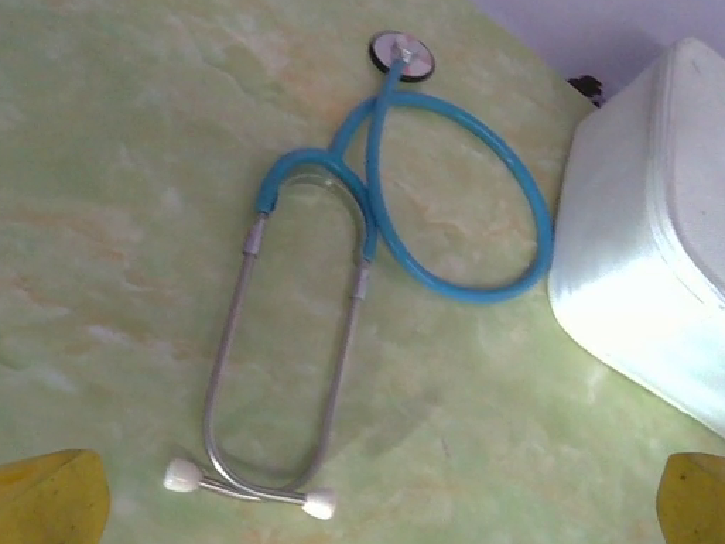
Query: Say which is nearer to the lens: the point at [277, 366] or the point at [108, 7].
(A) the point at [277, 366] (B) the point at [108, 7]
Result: (A)
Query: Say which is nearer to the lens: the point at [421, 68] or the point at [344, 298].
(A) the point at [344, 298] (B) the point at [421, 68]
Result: (A)
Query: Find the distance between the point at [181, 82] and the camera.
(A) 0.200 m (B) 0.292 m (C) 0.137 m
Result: (B)
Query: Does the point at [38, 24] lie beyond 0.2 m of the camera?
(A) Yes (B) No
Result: (A)
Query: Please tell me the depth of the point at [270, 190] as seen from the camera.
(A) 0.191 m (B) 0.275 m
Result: (B)
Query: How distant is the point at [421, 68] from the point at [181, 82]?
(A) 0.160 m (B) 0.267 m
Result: (A)
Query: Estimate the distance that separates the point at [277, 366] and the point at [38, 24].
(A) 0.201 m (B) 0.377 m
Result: (A)
